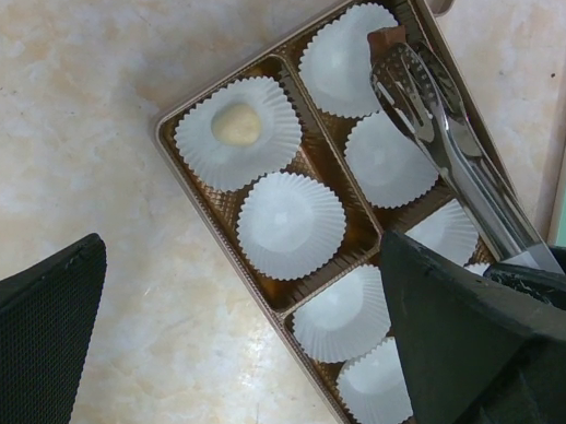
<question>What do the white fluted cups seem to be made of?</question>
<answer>Thin paper</answer>
<question>Before grasping the paper cup at pixel 333,63, should you move the gripper right? Return a boolean.</question>
<answer>true</answer>
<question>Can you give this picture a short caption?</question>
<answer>Metal tongs reach over a compartmented tray of white fluted cups and small sweets.</answer>
<question>need to line the fingers up with the brown chocolate at pixel 387,39, which way, left or right?</question>
<answer>Right, as far as I can tell.</answer>
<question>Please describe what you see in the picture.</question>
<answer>Metal tongs hold a small brown piece at one end of a shiny gold-brown tray of white fluted cups, one holding a pale round item, on a beige marbled surface, with your dark gripper fingers at the lower edges.</answer>
